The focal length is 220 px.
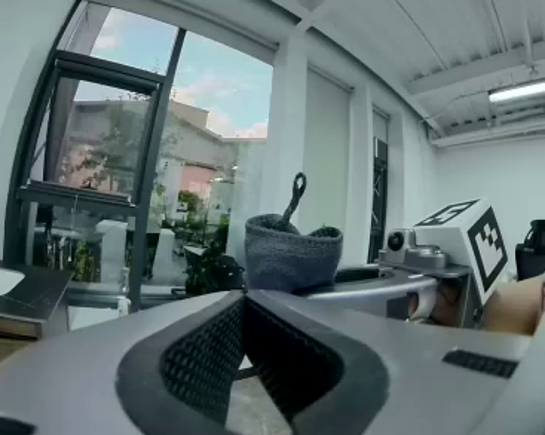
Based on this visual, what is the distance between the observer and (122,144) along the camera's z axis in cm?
118.2

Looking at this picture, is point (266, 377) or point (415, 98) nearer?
point (266, 377)

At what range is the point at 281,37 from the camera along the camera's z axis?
5.211 ft

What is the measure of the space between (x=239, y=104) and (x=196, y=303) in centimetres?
184.4

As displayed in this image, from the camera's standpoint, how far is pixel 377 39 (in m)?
1.781

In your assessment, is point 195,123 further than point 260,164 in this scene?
No

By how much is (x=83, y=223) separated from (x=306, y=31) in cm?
237.4

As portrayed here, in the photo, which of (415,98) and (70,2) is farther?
(415,98)

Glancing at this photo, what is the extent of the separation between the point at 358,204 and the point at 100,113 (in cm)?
232.0

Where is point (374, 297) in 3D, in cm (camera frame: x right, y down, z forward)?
(6.4, 5.1, 13.6)

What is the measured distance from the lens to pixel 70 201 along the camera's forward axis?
0.997 meters

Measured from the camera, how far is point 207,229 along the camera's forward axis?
5.288 ft

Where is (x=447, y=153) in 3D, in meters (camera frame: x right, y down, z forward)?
(3.006, -0.971, 3.268)

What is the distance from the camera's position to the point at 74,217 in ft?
3.631

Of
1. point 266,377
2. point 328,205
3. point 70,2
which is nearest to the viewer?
point 266,377

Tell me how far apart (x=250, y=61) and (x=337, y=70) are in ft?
3.137

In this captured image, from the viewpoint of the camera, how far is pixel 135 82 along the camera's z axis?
3.691 feet

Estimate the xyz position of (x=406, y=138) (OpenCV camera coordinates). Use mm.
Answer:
(1825, -999, 2716)

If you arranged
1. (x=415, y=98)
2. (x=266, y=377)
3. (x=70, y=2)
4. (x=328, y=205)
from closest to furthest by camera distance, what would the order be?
(x=266, y=377) → (x=70, y=2) → (x=328, y=205) → (x=415, y=98)

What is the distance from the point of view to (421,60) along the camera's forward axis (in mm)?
1993

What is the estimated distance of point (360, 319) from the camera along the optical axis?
8.0 cm

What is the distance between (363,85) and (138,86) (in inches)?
88.66

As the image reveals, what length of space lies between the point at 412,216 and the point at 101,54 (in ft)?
12.084
